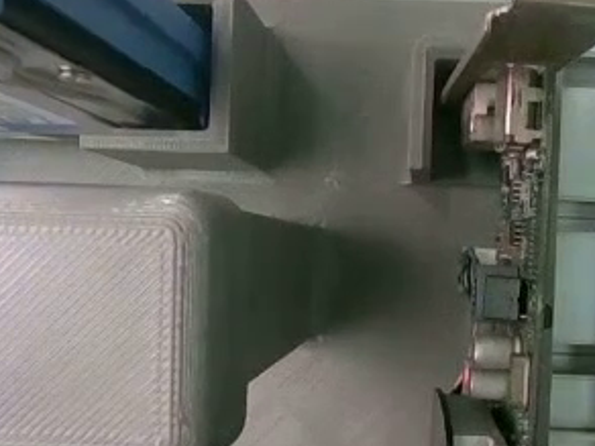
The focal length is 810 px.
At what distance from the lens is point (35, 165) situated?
22.9 cm

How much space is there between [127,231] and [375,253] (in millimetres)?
142

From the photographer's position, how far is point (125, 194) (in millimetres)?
82

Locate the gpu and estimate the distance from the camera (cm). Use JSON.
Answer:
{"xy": [492, 387], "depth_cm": 14.4}

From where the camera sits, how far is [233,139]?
0.606 feet

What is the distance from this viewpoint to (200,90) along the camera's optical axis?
18.4 cm

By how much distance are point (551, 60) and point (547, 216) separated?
27mm

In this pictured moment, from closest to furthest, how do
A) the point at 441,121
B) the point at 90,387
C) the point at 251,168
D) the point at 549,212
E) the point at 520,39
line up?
the point at 90,387
the point at 520,39
the point at 549,212
the point at 441,121
the point at 251,168

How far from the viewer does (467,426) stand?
142 millimetres

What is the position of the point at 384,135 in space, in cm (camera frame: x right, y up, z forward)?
(2.4, 2.3, 21.6)

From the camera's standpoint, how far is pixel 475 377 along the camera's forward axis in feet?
0.481

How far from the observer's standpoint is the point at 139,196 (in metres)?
0.081

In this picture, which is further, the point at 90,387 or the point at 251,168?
the point at 251,168

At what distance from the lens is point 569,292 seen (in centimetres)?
21.3

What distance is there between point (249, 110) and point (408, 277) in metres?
0.061

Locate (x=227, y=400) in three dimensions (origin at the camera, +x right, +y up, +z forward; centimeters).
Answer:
(-0.7, -1.9, 8.5)

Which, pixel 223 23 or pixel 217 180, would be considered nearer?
pixel 223 23

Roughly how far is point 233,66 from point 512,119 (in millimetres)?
72
